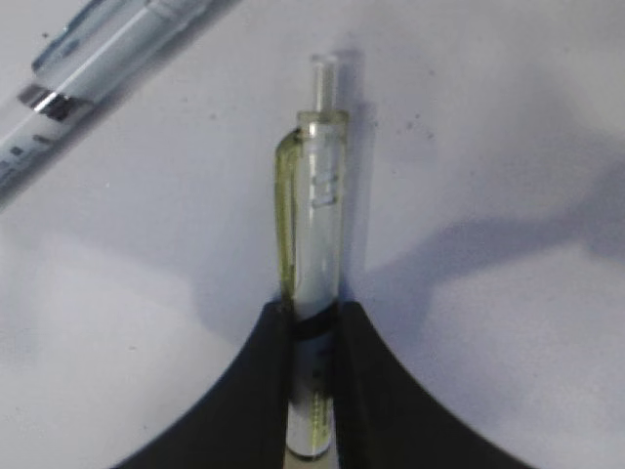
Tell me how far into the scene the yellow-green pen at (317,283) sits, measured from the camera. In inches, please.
4.4 inches.
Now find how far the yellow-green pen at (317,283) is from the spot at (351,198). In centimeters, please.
2.2 centimeters.
